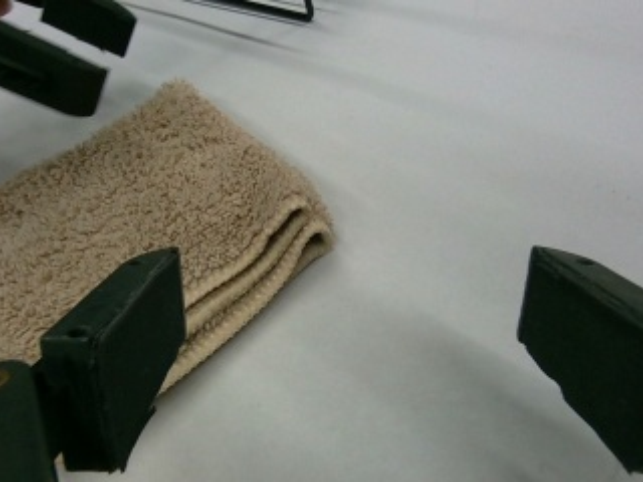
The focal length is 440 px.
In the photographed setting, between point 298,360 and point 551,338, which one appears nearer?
point 551,338

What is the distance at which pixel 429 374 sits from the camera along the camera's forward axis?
130 millimetres

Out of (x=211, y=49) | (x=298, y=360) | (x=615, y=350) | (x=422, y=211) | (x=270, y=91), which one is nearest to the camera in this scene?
(x=615, y=350)

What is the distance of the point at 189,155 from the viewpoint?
18.8 centimetres

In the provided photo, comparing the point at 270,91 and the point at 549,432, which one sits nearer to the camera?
the point at 549,432

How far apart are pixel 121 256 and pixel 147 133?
0.219ft

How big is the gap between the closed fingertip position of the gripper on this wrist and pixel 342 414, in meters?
0.047

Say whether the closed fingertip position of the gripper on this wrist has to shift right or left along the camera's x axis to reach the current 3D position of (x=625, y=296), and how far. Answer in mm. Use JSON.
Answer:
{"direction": "right", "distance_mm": 44}

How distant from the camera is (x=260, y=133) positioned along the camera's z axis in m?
0.209

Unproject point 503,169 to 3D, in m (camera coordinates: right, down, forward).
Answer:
(0.069, -0.027, 0.167)

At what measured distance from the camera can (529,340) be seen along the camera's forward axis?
92 millimetres

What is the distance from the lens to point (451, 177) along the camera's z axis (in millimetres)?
170

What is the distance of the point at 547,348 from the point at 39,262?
0.176m

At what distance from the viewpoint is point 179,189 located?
0.578 feet

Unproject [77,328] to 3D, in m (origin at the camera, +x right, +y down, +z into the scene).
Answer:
(-0.037, 0.013, 0.065)

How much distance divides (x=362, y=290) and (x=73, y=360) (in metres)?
0.102

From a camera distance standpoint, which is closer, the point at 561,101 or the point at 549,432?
the point at 549,432

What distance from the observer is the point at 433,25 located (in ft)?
0.755

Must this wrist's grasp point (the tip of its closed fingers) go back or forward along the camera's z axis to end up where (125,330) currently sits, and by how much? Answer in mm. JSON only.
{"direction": "back", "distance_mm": 43}

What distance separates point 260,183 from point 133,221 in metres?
0.053

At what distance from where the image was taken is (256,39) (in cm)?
26.0

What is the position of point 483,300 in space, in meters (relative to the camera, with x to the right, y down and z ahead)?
(0.051, 0.019, 0.140)

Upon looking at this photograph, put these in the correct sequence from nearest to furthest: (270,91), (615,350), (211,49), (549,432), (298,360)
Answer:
(615,350), (549,432), (298,360), (270,91), (211,49)

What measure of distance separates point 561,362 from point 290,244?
9.3 centimetres

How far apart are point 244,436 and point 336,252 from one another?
0.069m

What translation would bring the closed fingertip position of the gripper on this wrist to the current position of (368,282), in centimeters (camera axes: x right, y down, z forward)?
(1.0, 0.8, 3.9)

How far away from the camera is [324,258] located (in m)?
0.161
